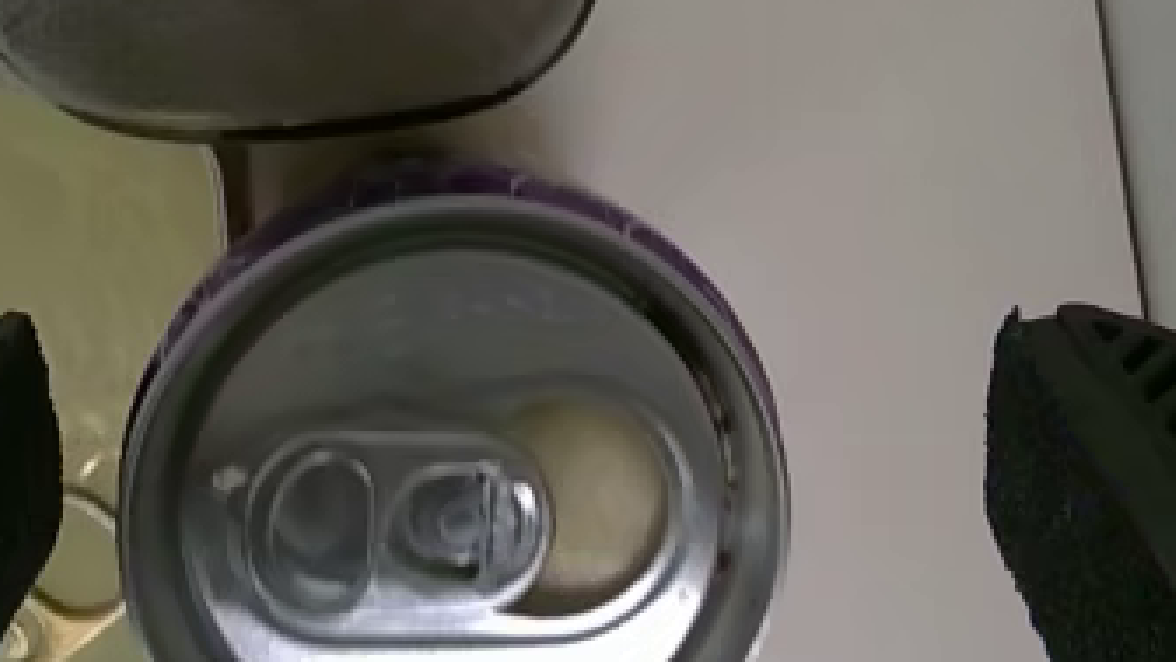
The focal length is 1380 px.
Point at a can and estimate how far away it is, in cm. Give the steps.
Pixel: (460, 488)
Edge pixels: (135, 421), (777, 581)
Apparent size = sqrt((777 - 135)^2 + (581 - 421)^2) = 662 px
Real size: about 5.5 cm
Depth = focal length * real size / apparent size = 1380 * 5.5 / 662 = 11.5 cm
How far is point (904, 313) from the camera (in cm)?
27.5
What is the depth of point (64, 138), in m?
0.203
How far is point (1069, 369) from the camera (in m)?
0.103
